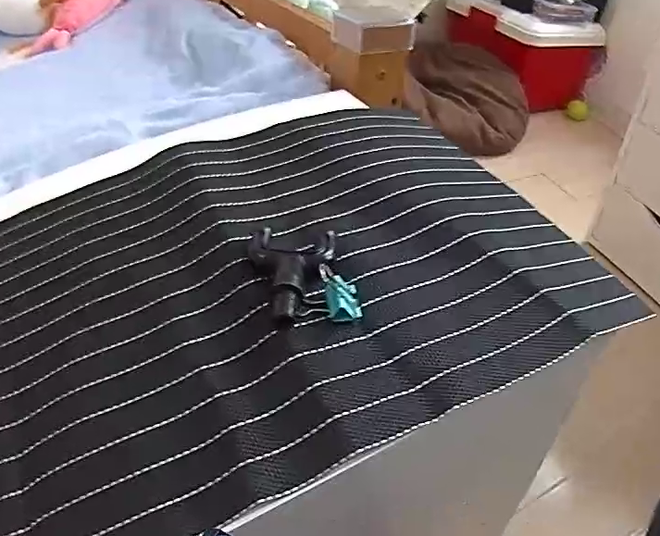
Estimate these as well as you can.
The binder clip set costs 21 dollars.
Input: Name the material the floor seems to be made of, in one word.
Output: Tile
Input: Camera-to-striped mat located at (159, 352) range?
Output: 28.5 centimeters
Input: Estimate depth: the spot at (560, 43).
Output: 145.2 centimeters
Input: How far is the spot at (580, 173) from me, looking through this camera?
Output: 139.4 centimeters
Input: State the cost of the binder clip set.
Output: The binder clip set costs 21 dollars.
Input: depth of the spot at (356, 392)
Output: 26.3 centimeters
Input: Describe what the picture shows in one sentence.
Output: A black plastic-looking fitting and a teal binder clip lie on a black mat with white stripes, with a blue-covered bed, a brown bean bag and a red cooler-like box behind.
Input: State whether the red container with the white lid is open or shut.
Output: It is shut.
